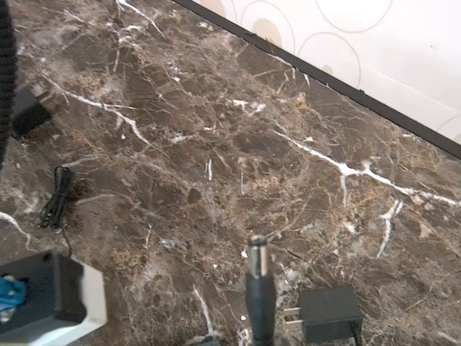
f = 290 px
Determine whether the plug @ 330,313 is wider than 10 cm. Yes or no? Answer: no
